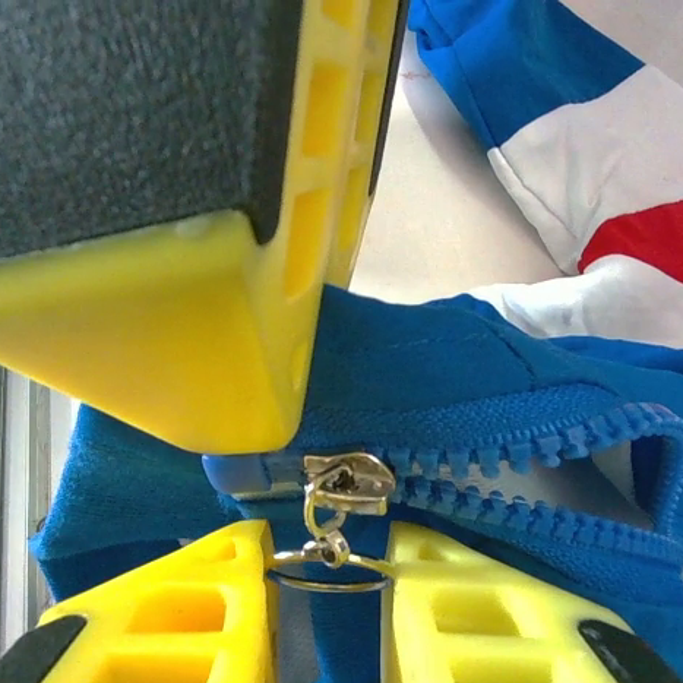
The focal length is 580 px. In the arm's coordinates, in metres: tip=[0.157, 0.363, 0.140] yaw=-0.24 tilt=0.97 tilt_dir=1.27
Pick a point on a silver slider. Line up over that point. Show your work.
Silver slider: pixel (348, 480)
Going straight down, the gripper lands at: (331, 556)
Error right in the picture ≈ 0.000 m
Error up in the picture ≈ 0.007 m
Picture right, in the arm's axes = (cos(yaw), sin(yaw)) = (cos(-0.24), sin(-0.24)) = (0.971, -0.238)
Picture up, in the arm's axes = (-sin(yaw), cos(yaw)) = (0.238, 0.971)
Move = error right · picture right + error up · picture up = 0.000 · (0.971, -0.238) + 0.007 · (0.238, 0.971) = (0.002, 0.007) m
Target = tip + move = (0.157, 0.363) + (0.002, 0.007) = (0.159, 0.370) m
Distance to move = √(0.002² + 0.007²) = 0.007 m
Lined up before the move (within 0.02 m)? 0.007 < 0.02, so yes
